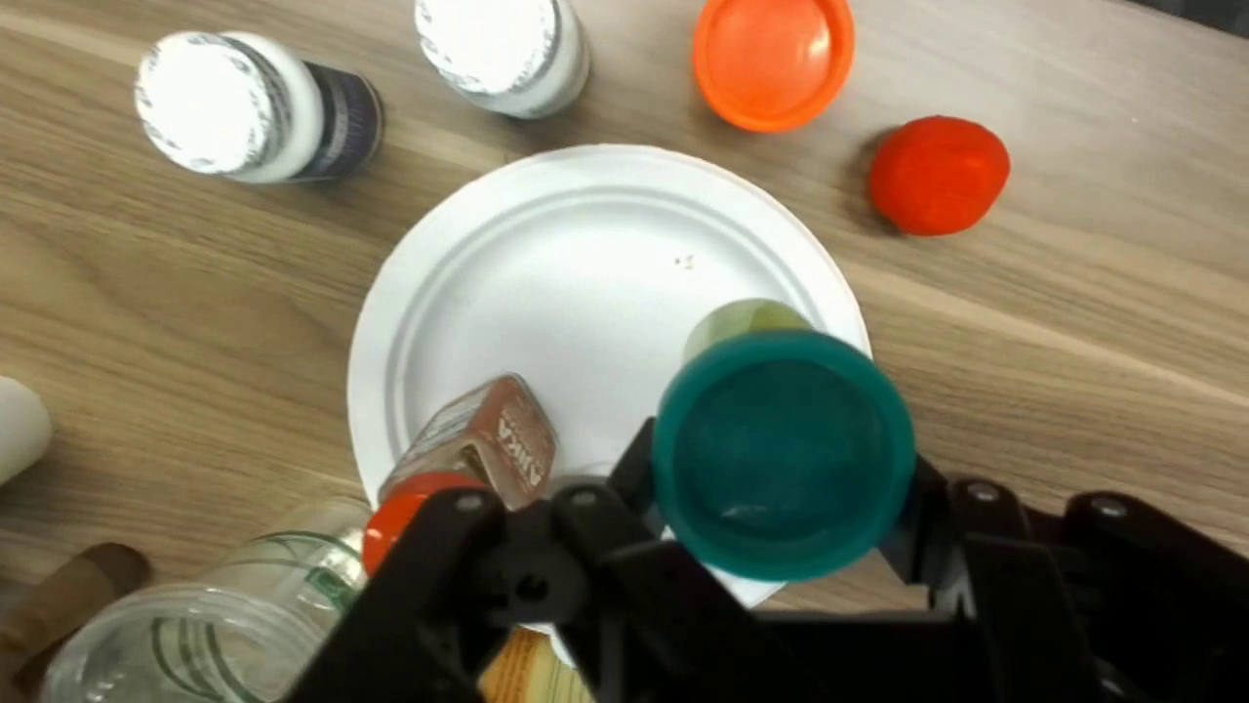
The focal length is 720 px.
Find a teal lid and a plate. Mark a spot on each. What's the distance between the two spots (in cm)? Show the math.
Teal lid: pixel (783, 450), depth ~ 15.2 cm
Plate: pixel (552, 279), depth ~ 30.1 cm
Offset in the image plane ~ 8.3 cm
Depth offset = 30.1 - 15.2 = 14.9 cm
Total distance = sqrt(offset in the image plane**2 + depth offset**2) = sqrt(8.3**2 + 14.9**2) = 17.1 cm
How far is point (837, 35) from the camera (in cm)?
22.5
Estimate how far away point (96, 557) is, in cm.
33.4
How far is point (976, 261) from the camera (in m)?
0.294
